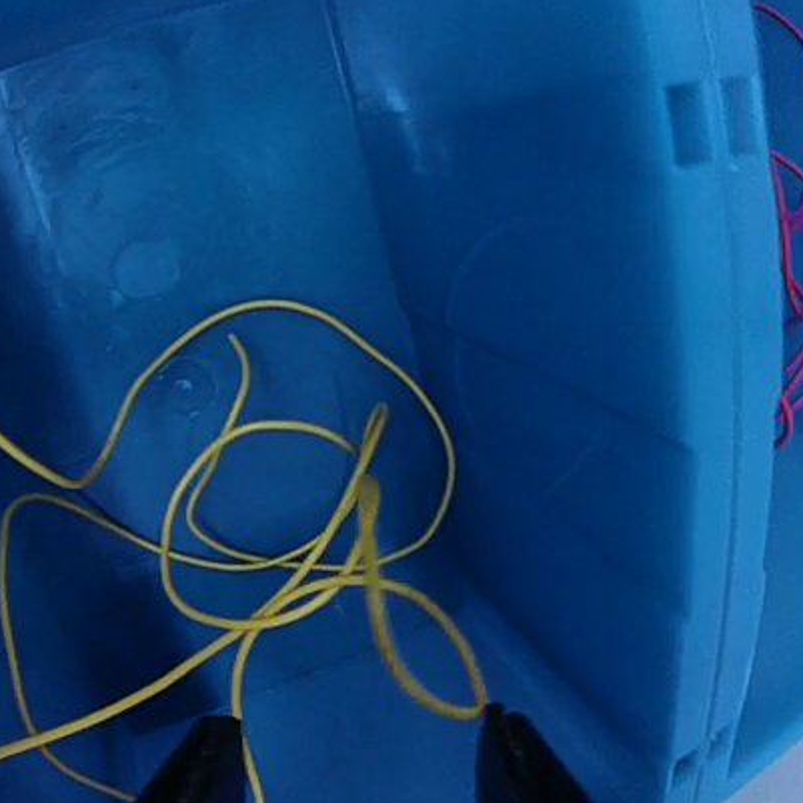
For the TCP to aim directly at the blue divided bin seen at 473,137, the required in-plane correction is 0.020 m to the right and 0.079 m up.
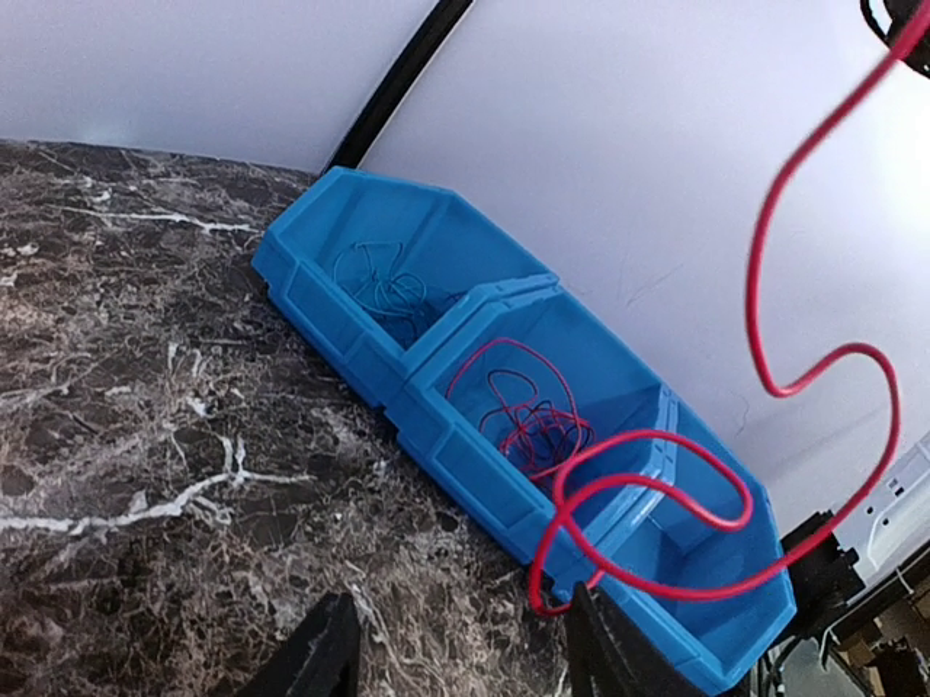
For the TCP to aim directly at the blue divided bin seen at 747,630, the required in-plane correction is 0.204 m to the right and 0.203 m down.
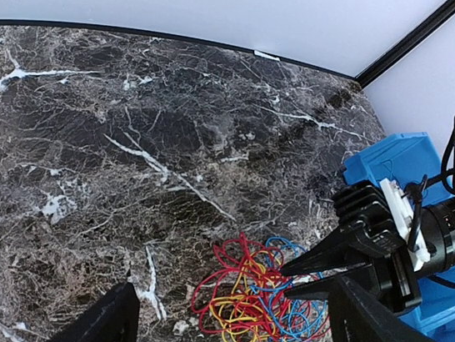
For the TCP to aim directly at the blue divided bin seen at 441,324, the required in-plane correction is 0.322 m to the right and 0.278 m down.
